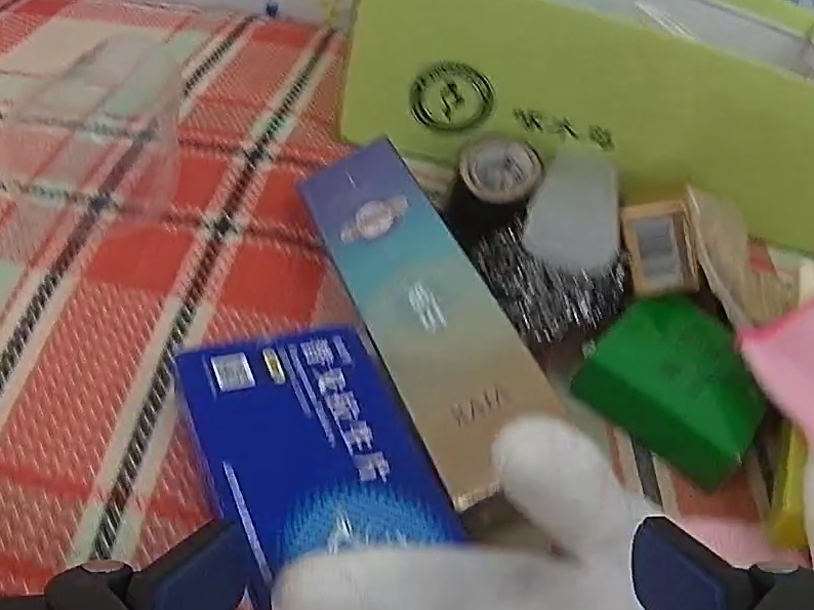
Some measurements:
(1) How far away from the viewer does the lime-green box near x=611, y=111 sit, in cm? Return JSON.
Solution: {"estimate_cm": 31.1}
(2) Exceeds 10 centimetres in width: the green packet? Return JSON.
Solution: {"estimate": false}
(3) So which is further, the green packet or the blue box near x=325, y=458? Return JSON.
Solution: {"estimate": "green packet"}
